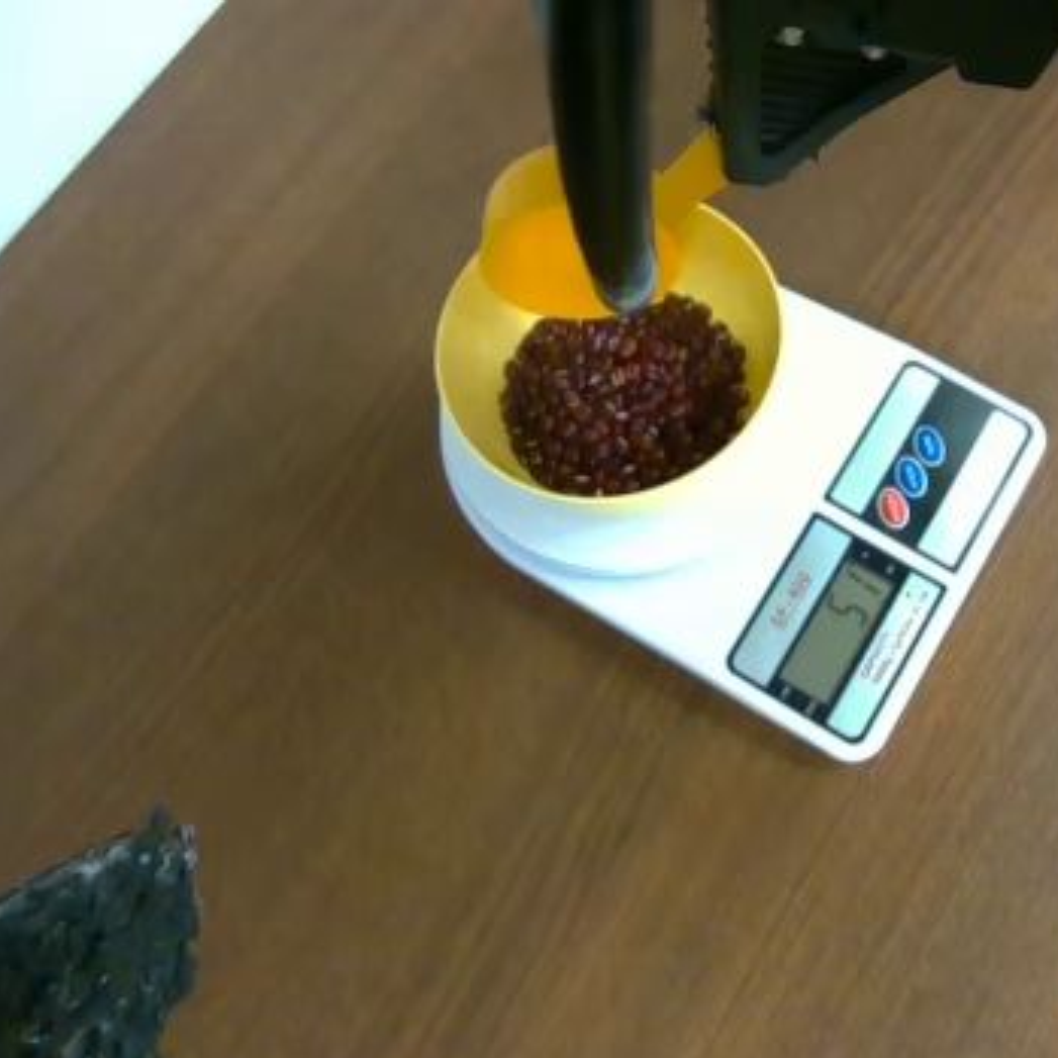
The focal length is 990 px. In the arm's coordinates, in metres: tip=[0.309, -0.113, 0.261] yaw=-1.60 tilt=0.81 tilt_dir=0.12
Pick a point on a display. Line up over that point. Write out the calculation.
Display: pixel (841, 622)
Going straight down, the gripper lands at: (778, 900)
Error right in the image ≈ 0.026 m
Error up in the image ≈ 0.095 m
Image right, in the arm's axes = (cos(yaw), sin(yaw)) = (cos(-1.60), sin(-1.60)) = (-0.029, -1.000)
Image up, in the arm's axes = (-sin(yaw), cos(yaw)) = (1.000, -0.029)
Move = error right · image right + error up · image up = 0.026 · (-0.029, -1.000) + 0.095 · (1.000, -0.029) = (0.094, -0.029) m
New position = tip + move = (0.309, -0.113) + (0.094, -0.029) = (0.403, -0.142) m
Length of the move = √(0.094² + (-0.029)²) = 0.098 m
Lined up before the move (within 0.02 m)? 0.098 ≥ 0.02, so no
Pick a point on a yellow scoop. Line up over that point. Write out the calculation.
Yellow scoop: pixel (532, 259)
Going straight down, the gripper lands at: (778, 900)
Error right in the image ≈ -0.065 m
Error up in the image ≈ 0.186 m
Image right, in the arm's axes = (cos(yaw), sin(yaw)) = (cos(-1.60), sin(-1.60)) = (-0.029, -1.000)
Image up, in the arm's axes = (-sin(yaw), cos(yaw)) = (1.000, -0.029)
Move = error right · image right + error up · image up = -0.065 · (-0.029, -1.000) + 0.186 · (1.000, -0.029) = (0.188, 0.060) m
New position = tip + move = (0.309, -0.113) + (0.188, 0.060) = (0.497, -0.053) m
Length of the move = √(0.188² + 0.060²) = 0.197 m
Lined up before the move (within 0.02 m)? 0.197 ≥ 0.02, so no
